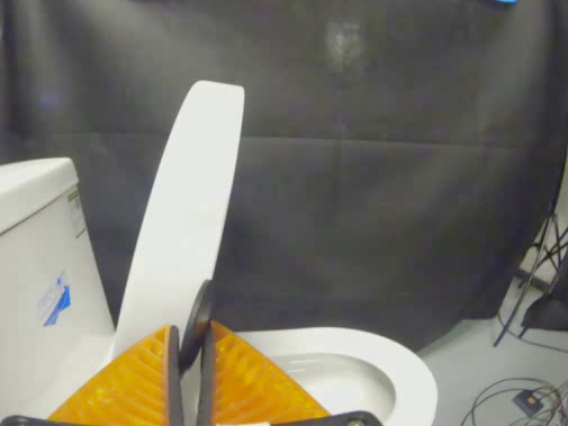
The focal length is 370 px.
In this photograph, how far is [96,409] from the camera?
77 millimetres

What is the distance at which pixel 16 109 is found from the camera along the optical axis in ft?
1.826

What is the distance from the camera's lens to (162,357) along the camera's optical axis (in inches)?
4.38

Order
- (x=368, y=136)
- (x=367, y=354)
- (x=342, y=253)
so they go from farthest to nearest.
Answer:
(x=342, y=253) > (x=368, y=136) > (x=367, y=354)

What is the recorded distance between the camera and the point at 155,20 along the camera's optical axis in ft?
1.949

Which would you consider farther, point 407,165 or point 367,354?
point 407,165

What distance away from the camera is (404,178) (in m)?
0.766

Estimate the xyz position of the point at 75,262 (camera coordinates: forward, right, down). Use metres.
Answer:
(0.402, -0.253, 0.075)

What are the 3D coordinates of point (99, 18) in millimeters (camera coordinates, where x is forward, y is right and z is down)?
(572, -345, -451)

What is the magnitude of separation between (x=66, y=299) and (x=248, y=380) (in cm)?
35.7

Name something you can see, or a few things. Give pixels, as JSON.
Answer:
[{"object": "open seat", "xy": [188, 198]}]

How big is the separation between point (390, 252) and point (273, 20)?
0.613m

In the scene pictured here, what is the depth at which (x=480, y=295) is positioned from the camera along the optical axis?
94.3 centimetres

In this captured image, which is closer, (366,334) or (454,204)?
(366,334)

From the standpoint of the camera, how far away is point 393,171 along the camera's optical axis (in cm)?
75.8

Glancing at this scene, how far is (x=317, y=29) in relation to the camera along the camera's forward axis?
2.103 feet

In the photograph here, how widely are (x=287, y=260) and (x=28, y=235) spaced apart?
1.888 ft

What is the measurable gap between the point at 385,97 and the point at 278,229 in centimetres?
38.5
